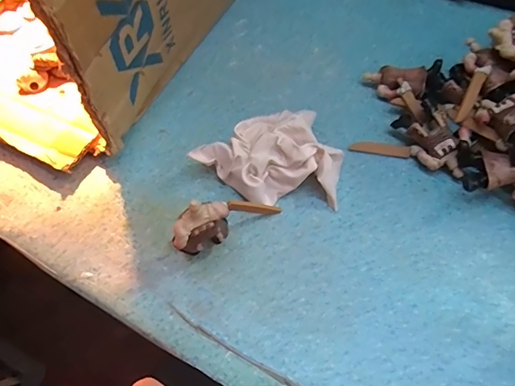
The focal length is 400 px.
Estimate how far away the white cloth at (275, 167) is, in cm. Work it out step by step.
Edges: (189, 152), (341, 165)
True size ≈ 10.9 cm
Size in the image = √((341 - 189)² + (165 - 152)²) = 153 px
Distance = focal length · true size / size in the image = 400 · 10.9 / 153 = 28.5 cm
